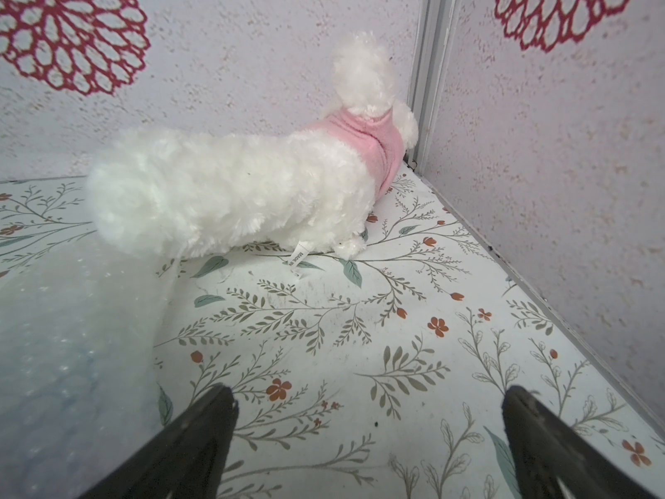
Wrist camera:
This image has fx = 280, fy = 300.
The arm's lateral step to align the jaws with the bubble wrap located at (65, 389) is 12 centimeters to the left.
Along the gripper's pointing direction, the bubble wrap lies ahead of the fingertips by 1 centimeter.
